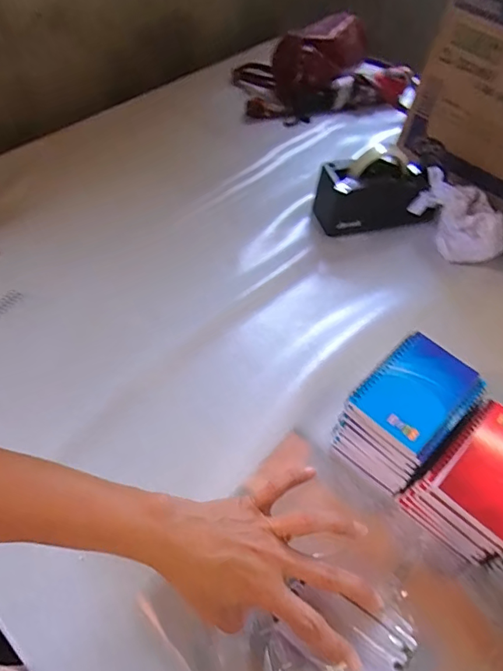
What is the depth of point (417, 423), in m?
0.458
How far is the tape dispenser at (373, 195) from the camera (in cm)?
72.5
